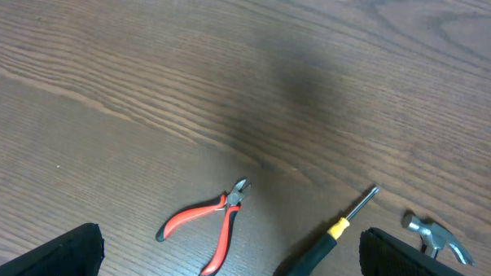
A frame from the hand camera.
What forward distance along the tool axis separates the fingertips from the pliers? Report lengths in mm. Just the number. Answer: 154
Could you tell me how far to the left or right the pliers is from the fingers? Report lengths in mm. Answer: left by 5
